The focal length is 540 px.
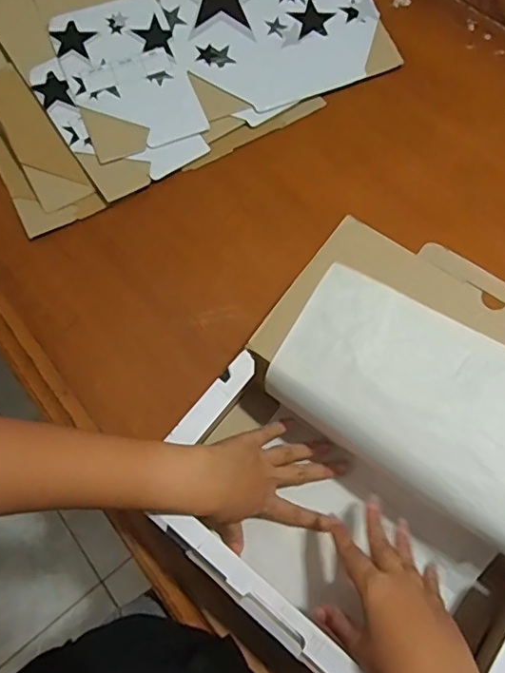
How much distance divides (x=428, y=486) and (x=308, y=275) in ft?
0.619

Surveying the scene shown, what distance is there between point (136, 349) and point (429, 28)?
581 mm

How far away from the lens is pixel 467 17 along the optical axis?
28.34 inches

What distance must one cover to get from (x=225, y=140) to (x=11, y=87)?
26.9 cm

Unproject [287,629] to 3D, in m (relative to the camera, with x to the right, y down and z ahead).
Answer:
(0.023, 0.192, 0.362)

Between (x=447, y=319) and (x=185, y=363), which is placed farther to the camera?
(x=185, y=363)

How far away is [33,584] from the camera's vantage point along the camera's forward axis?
115.1cm

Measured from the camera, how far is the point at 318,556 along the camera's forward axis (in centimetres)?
46.7

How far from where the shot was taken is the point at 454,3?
0.734m

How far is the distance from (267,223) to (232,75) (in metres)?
0.217

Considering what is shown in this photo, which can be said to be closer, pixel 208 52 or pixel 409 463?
pixel 409 463

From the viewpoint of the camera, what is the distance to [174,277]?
0.587 meters

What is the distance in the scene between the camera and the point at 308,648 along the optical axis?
0.357m

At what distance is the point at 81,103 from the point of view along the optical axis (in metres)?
0.646

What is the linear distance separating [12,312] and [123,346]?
0.132 m

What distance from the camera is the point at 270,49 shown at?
673 mm

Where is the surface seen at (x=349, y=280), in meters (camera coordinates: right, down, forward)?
(0.079, -0.046, 0.438)

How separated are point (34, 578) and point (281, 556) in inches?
35.06

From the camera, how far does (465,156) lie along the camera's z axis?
0.625 m

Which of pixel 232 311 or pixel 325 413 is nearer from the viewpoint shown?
pixel 325 413

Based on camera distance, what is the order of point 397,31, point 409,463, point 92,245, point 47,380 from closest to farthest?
1. point 409,463
2. point 47,380
3. point 92,245
4. point 397,31

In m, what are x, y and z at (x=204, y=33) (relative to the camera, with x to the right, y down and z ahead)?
(-0.060, -0.385, 0.669)

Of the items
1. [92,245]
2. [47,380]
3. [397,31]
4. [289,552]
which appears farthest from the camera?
[397,31]
